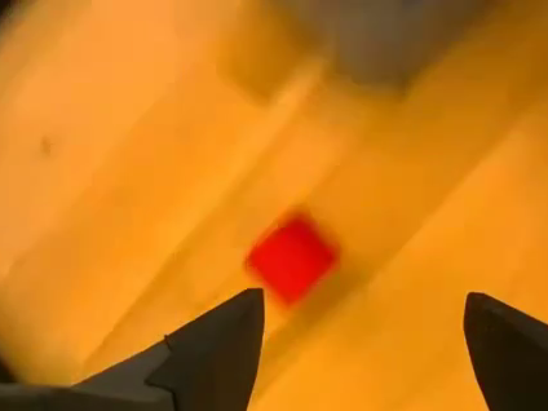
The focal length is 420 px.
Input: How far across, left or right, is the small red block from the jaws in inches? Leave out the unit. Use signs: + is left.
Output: 1.0
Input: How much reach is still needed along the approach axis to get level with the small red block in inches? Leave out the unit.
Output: 3.7
